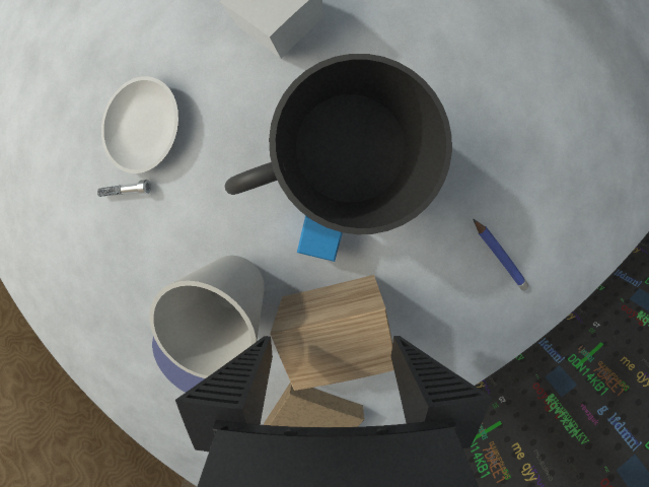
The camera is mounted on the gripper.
- How far apart sideways are the gripper tips and the bolt, and in what direction in centimeters? Round it. Say it as you would aloud.
- left by seventeen centimetres
- Is the pencil positioned to the left or right of the gripper in this frame?
- right
- What tool-frame translation puts the tip on the mug located at column 356, row 145 in centimeters? Round it. Say it as you would aloud.
- right by two centimetres; up by eleven centimetres; forward by seven centimetres
